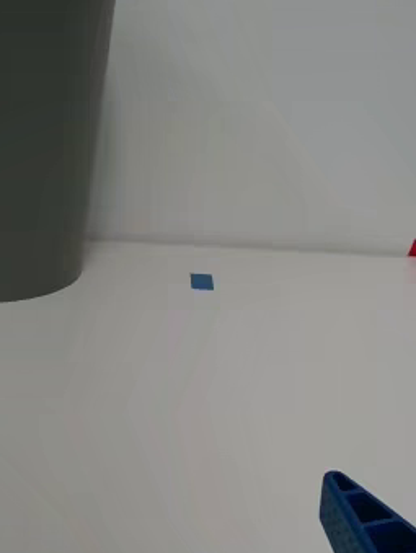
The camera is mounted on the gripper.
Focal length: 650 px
Input: Say whether point [155, 186] sits closer to the lens than point [382, 299] does. (yes/no)
Output: no
Input: Say whether point [278, 180] sits closer to the lens than point [208, 287] does. (yes/no)
Output: no
Input: Say whether point [118, 292] sits closer to the lens than point [115, 163] does. (yes/no)
Output: yes
Input: From where this photo was taken, how far away is point [261, 84]? Answer in inches. Number only.
Output: 23.4
